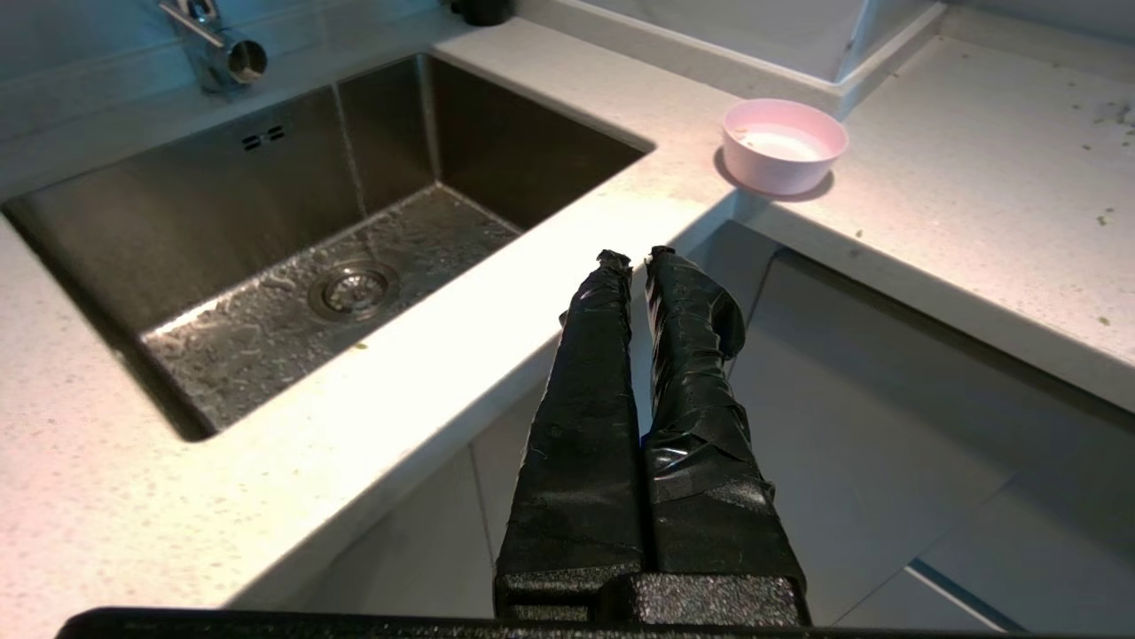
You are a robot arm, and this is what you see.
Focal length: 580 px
Would cropping away the right half of the photo leave the drain in it?
Answer:
yes
Does the drain fall inside the left half of the frame?
Answer:
yes
